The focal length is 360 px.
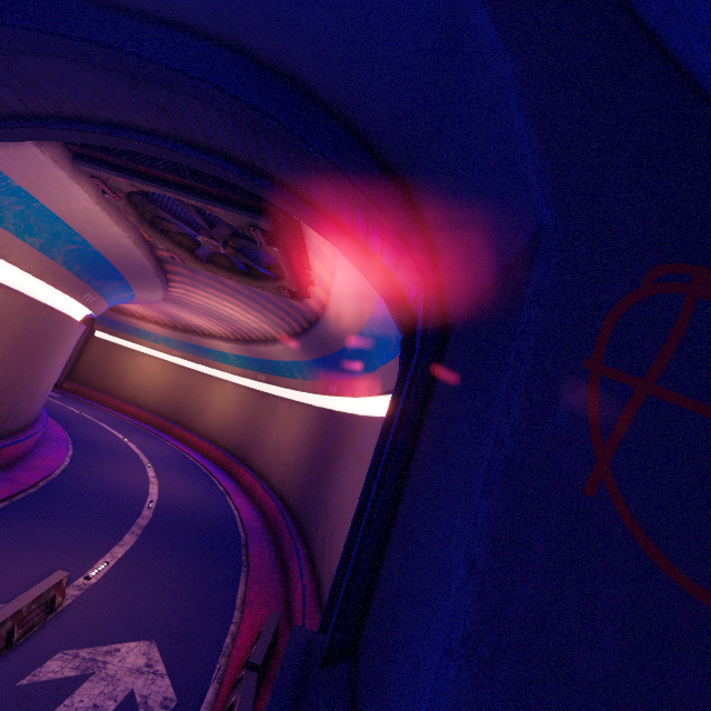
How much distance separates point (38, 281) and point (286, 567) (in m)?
16.1

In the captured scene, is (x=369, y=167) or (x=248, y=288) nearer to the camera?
(x=369, y=167)

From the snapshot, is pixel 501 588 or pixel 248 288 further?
pixel 248 288

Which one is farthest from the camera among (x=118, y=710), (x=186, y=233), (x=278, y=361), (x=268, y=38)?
(x=278, y=361)

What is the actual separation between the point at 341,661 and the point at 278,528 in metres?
17.6

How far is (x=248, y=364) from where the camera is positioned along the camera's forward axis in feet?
114

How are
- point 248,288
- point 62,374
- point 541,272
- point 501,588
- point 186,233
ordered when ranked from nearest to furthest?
point 501,588
point 541,272
point 186,233
point 248,288
point 62,374

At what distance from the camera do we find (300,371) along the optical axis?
26.3 meters

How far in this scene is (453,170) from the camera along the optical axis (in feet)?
12.1

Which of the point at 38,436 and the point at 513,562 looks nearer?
the point at 513,562

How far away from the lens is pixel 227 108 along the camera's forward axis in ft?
19.1

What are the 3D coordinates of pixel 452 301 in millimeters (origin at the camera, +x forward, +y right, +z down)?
(4316, 1180, -654)

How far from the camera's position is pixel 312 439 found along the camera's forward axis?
22.0 meters

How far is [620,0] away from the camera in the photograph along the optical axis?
259 cm

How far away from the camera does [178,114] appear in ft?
23.2

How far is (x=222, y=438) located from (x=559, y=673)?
36.3m

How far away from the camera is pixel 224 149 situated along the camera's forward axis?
24.6 feet

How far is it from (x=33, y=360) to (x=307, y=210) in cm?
1666

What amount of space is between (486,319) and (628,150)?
1398mm

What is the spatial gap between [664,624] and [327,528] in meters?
14.0

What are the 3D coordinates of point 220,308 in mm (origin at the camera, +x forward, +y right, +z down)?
(25422, -9652, -3376)

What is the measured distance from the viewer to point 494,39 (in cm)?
254

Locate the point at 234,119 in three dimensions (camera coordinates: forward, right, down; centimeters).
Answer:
(645, -219, -428)
